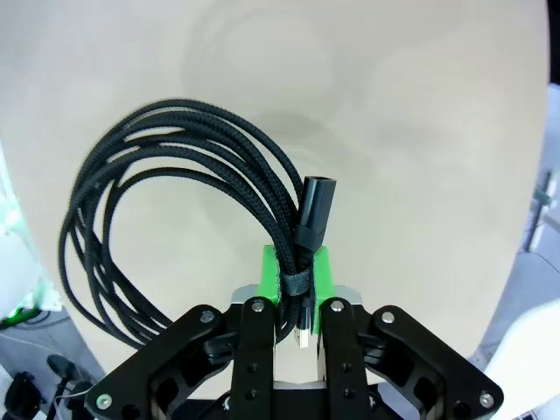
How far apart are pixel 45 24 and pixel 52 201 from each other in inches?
7.08

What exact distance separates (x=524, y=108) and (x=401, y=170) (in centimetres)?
16.3

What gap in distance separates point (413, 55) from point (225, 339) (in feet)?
0.834

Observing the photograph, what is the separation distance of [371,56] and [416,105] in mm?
59

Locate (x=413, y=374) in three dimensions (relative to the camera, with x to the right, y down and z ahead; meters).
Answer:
(0.043, 0.051, 0.087)

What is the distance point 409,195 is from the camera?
284 mm

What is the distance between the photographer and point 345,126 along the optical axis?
0.831 feet

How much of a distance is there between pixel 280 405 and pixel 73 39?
303 millimetres

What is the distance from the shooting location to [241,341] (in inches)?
3.58

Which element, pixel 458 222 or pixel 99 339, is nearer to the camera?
pixel 458 222

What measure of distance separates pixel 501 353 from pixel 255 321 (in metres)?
0.586

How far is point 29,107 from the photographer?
0.729 ft

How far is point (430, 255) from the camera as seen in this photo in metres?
0.319

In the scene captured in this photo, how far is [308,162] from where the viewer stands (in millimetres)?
266

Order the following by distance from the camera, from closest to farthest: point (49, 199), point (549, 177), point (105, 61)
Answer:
point (105, 61) < point (49, 199) < point (549, 177)

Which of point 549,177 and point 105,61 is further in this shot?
point 549,177

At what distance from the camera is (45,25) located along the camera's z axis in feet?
0.621

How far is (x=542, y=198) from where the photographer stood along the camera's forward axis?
1.210m

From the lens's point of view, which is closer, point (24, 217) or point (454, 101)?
point (454, 101)

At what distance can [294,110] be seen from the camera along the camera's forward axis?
0.807 ft

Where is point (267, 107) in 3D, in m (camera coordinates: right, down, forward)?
(-0.011, -0.089, 0.244)

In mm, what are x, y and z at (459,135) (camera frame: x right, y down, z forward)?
(170, -78, 258)

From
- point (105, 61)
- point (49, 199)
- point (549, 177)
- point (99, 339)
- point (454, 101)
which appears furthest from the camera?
point (549, 177)
